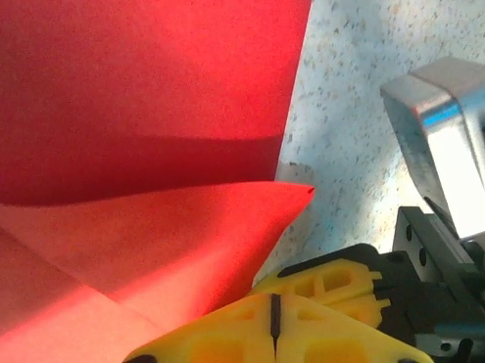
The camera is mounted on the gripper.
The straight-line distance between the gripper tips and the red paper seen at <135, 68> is 6.6 cm.
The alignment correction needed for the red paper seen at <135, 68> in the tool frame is 3.2 cm to the left and 5.5 cm up.
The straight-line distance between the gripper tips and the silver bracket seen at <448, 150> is 5.8 cm.
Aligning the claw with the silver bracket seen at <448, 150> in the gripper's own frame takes 4.1 cm to the right and 3.6 cm up.
